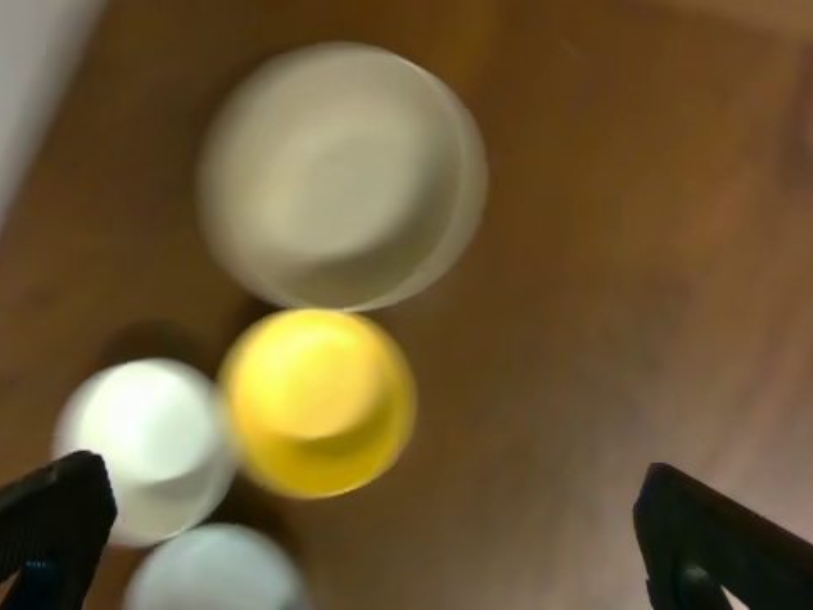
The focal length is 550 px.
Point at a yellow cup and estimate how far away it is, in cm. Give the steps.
Location: (315, 378)
Edge pixels: (290, 310), (350, 489)
Size in the image = sqrt((350 - 290)**2 + (489 - 310)**2) = 189 px
Actual size ~ 12.6 cm
Distance = focal length * actual size / size in the image = 550 * 12.6 / 189 = 36.7 cm
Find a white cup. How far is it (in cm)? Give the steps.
Location: (214, 570)
Edge pixels: (141, 566), (293, 566)
Size in the image = 293 - 141 = 152 px
Actual size ~ 11.4 cm
Distance = focal length * actual size / size in the image = 550 * 11.4 / 152 = 41.2 cm
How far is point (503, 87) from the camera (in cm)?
38.3
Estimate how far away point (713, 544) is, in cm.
7.4
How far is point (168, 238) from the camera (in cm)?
42.4
